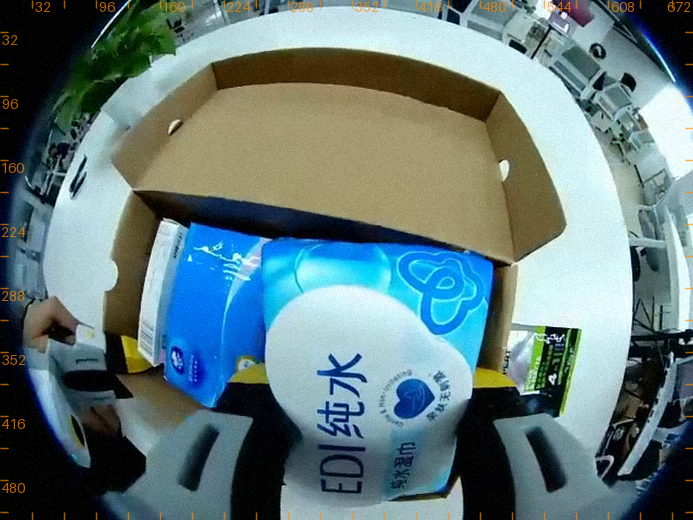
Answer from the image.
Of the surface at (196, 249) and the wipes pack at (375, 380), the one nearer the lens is the wipes pack at (375, 380).
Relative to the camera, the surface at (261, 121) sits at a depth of fourteen centimetres.
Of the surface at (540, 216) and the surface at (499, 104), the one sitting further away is the surface at (499, 104).
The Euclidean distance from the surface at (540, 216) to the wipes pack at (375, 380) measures thirteen centimetres.
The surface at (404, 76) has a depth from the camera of sixteen centimetres.
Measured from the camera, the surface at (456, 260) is eight centimetres away.
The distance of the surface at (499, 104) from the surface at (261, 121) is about twenty-two centimetres.
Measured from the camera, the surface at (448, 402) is seven centimetres away.
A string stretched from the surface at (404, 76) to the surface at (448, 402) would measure twenty-five centimetres.
